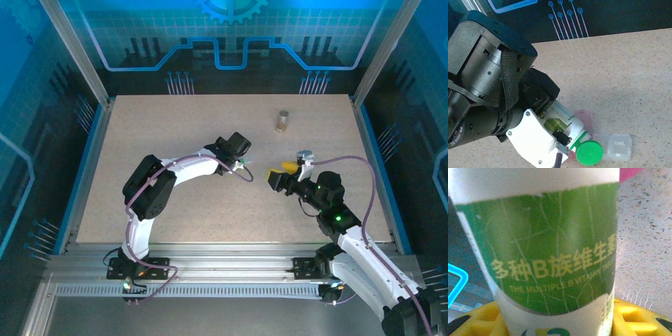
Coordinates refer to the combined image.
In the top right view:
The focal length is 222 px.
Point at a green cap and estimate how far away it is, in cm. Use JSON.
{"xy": [590, 153], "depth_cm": 30.7}
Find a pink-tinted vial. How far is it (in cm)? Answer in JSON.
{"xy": [585, 116], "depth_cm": 42.9}
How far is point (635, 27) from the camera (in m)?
0.579
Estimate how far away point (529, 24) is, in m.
0.785
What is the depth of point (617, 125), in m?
0.380
